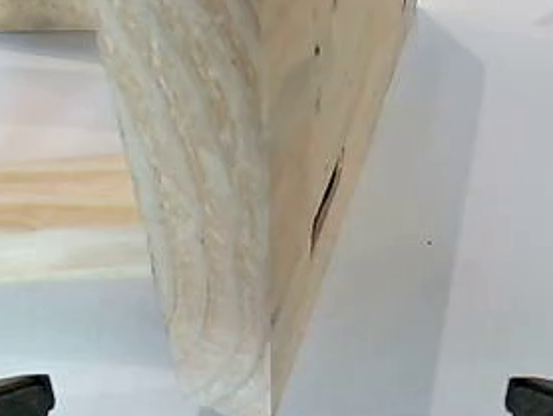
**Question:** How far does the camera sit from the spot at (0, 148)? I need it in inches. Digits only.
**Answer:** 10.5

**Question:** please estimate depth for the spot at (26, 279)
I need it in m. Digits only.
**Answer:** 0.196

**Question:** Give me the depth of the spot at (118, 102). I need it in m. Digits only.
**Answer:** 0.099

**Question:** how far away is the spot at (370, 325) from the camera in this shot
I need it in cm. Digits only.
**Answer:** 17.2

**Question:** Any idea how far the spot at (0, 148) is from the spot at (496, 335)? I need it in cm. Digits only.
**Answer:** 21.2

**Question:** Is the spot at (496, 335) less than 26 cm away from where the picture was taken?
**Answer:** yes

